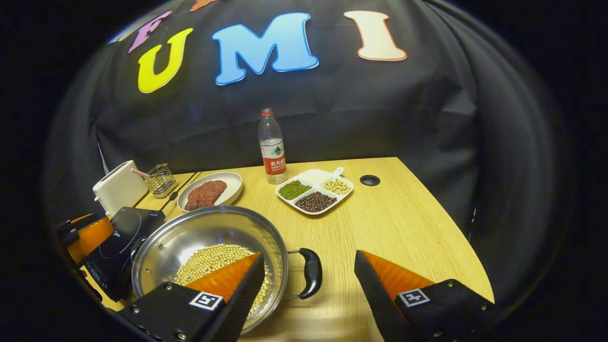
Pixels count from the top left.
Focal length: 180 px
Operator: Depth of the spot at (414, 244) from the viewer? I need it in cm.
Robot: 24.7 centimeters.
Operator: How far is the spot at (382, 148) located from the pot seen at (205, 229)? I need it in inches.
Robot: 22.7 inches.
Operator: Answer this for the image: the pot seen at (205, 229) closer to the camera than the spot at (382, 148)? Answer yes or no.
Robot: Yes.
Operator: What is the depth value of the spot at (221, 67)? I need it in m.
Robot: 0.467 meters.
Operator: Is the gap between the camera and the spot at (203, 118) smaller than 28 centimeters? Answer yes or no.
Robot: No.
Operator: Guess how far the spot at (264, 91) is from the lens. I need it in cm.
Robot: 51.2 centimeters.
